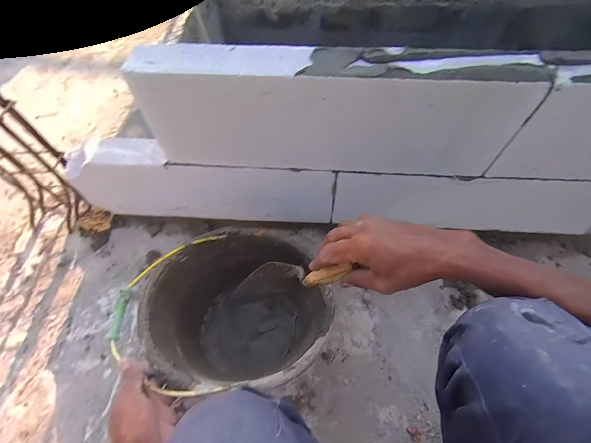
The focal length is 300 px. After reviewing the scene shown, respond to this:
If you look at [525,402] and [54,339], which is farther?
[54,339]

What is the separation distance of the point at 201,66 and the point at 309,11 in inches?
65.34

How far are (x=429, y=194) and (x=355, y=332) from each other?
33.0 centimetres

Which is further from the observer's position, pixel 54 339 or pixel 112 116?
pixel 112 116

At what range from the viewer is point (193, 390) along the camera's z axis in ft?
1.31

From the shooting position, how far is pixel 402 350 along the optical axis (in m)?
0.63

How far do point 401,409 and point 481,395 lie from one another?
15.84 inches

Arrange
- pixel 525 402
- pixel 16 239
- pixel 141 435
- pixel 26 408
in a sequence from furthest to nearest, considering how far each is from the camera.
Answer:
pixel 16 239
pixel 26 408
pixel 141 435
pixel 525 402

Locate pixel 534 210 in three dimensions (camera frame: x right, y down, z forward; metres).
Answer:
(0.533, -0.024, 0.675)

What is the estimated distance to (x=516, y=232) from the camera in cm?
72.6

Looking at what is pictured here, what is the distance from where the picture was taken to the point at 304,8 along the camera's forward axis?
1735 mm

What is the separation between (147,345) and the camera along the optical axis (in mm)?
434

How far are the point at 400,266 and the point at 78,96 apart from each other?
1.22 meters

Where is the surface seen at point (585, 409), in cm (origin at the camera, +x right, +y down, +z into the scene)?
(19.9, 12.9, 20.8)

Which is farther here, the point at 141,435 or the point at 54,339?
the point at 54,339

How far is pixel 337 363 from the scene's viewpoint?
611mm

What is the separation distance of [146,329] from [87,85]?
3.361 ft

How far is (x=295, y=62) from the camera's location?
43.1 cm

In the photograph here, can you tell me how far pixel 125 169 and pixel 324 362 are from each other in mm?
608

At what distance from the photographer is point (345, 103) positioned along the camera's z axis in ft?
1.50

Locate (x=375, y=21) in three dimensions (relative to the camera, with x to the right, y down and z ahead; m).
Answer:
(0.444, -1.112, 1.684)

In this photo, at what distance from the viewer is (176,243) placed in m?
0.78

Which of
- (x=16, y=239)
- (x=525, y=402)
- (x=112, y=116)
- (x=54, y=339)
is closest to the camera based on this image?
(x=525, y=402)
